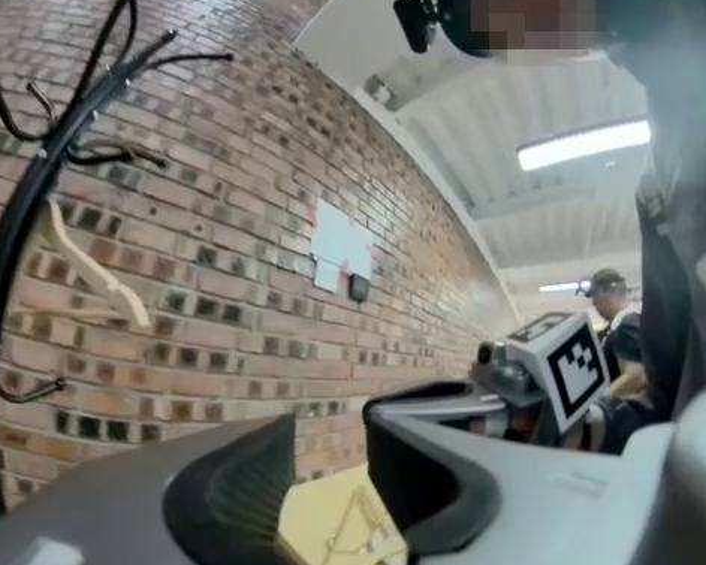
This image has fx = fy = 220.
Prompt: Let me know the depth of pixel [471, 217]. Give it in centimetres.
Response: 255.5 centimetres

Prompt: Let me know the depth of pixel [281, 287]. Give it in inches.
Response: 24.0 inches

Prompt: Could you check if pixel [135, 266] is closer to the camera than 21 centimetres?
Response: no

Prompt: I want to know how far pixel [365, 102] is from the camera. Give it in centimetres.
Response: 116.2 centimetres

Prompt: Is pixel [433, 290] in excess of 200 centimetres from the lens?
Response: no

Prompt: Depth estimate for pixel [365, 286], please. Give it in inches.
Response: 34.1 inches

